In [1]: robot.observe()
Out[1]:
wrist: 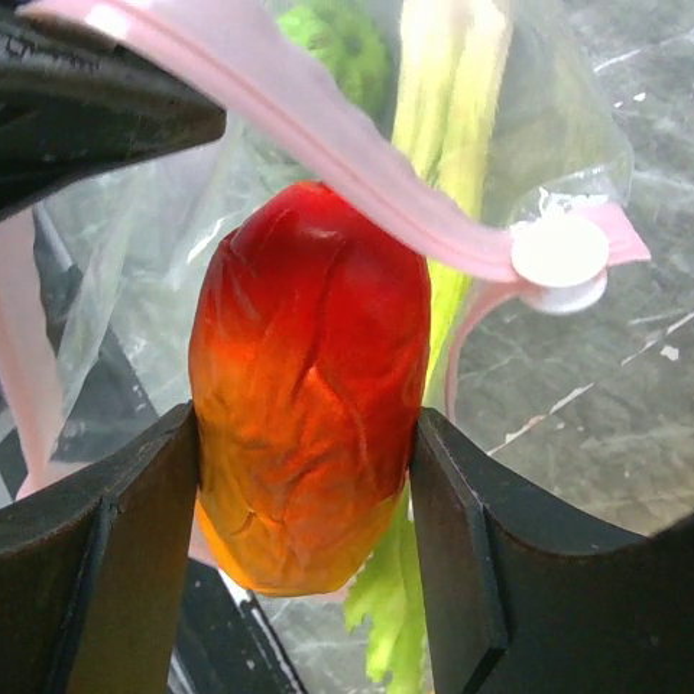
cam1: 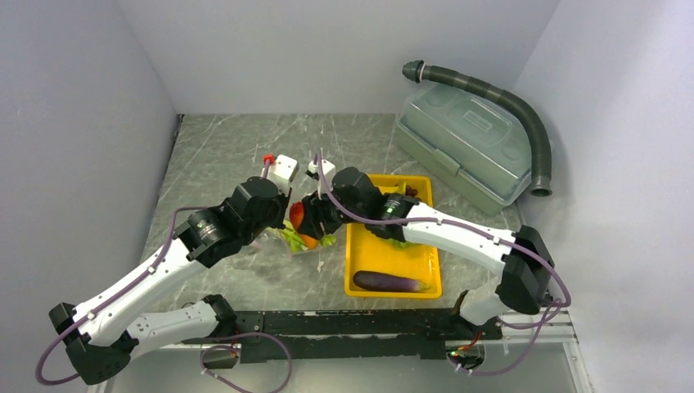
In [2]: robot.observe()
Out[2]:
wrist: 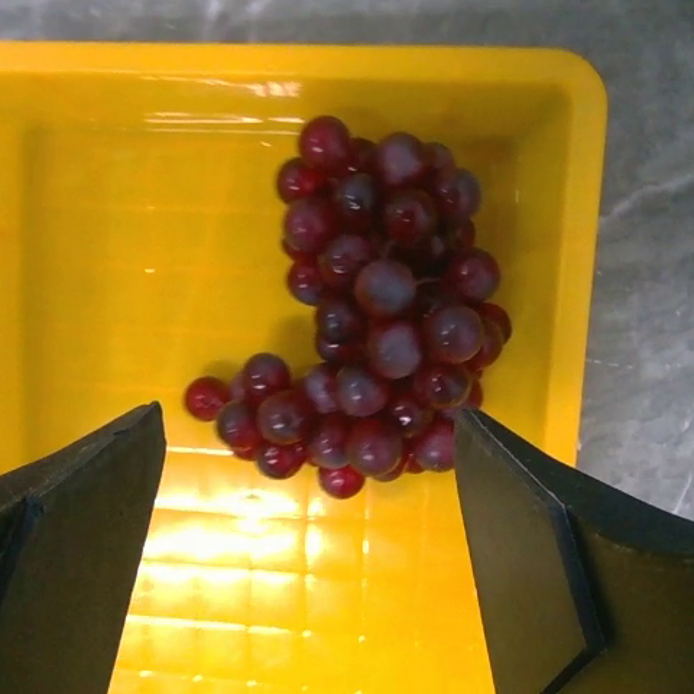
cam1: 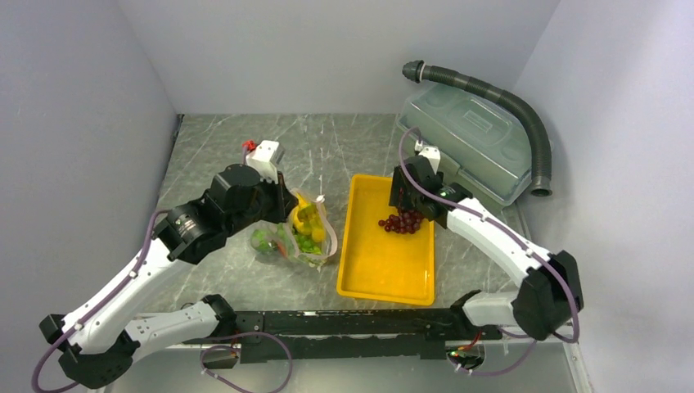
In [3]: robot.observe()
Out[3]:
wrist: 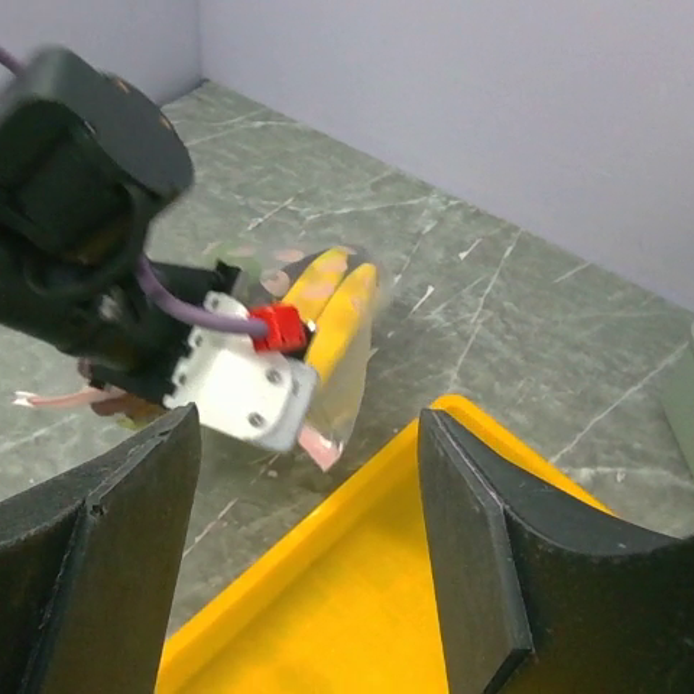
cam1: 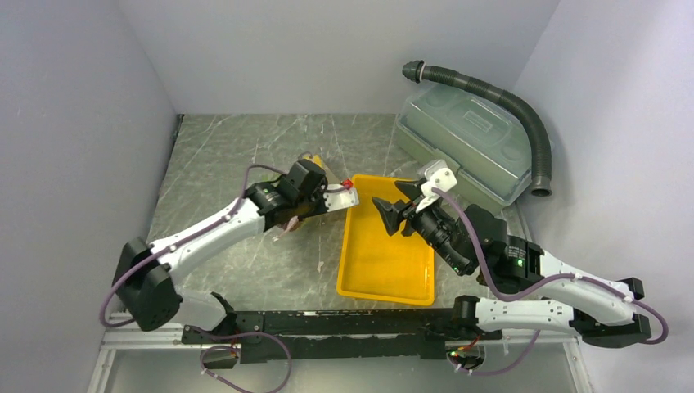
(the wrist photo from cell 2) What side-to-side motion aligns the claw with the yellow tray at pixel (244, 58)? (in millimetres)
25 mm left
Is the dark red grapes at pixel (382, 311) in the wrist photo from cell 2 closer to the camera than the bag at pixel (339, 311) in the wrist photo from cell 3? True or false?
true
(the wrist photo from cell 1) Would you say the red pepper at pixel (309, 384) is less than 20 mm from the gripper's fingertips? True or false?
false
